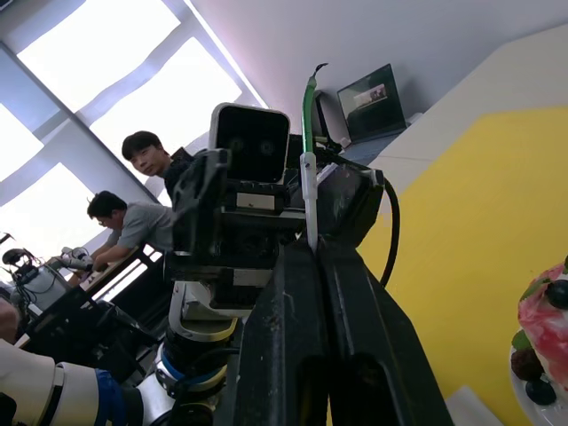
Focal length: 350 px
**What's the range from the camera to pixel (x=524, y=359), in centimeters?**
20.6

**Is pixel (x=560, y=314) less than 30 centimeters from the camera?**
Yes

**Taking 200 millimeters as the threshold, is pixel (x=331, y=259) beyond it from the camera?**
No

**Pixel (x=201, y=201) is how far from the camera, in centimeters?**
14.4

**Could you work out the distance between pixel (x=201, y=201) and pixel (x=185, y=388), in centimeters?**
25.0

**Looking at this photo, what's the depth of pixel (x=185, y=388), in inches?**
12.6

